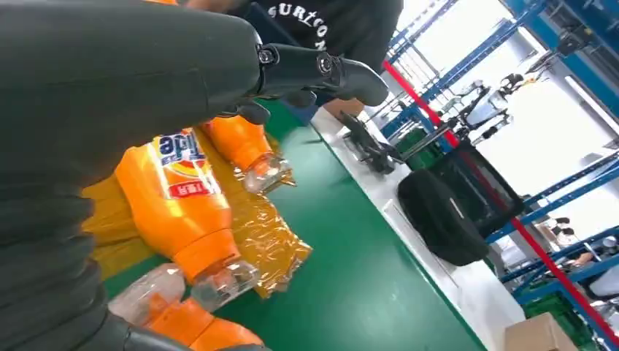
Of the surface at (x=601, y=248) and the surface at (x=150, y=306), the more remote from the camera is the surface at (x=601, y=248).
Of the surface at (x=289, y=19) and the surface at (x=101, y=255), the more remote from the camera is the surface at (x=289, y=19).
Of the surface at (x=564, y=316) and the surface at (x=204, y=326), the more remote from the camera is the surface at (x=564, y=316).
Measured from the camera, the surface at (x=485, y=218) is 144.9 cm away.
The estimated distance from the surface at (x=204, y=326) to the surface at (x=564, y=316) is 255.7 cm.
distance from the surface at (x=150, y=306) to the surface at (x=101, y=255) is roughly 7.3 cm
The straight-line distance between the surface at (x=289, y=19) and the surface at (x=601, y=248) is 262.7 cm.
